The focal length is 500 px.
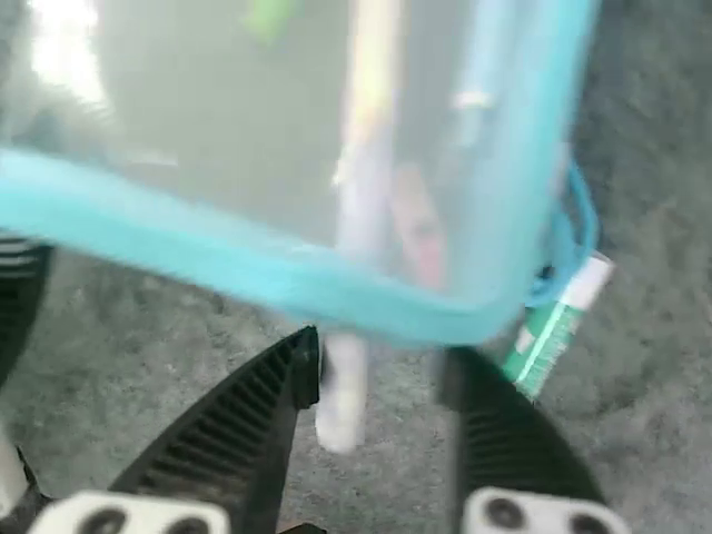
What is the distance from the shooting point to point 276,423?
0.323 feet

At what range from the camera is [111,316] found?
0.768 feet

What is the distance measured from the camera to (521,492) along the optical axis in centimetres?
8.1

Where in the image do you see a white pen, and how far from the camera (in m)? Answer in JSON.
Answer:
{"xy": [338, 402], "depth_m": 0.123}

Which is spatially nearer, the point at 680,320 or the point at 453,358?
the point at 453,358

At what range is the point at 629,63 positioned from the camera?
0.631 ft

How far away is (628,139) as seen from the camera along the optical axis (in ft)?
0.66

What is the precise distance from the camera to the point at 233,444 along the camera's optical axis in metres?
0.09

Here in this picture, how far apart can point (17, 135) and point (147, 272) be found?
0.07 meters

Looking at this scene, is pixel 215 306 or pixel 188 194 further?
pixel 215 306

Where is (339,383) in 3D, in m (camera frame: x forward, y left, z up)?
(0.122, 0.006, -0.028)

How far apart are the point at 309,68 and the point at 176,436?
138mm

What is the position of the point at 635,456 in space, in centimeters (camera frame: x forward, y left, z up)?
(25.5, -13.6, -9.6)

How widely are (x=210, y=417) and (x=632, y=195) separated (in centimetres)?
18.9

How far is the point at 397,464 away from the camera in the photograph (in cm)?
26.0

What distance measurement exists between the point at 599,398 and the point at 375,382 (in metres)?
0.11

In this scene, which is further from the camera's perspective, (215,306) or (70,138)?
(215,306)

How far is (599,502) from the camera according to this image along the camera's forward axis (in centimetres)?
8.0

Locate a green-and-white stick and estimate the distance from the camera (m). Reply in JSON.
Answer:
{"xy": [551, 323], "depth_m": 0.215}
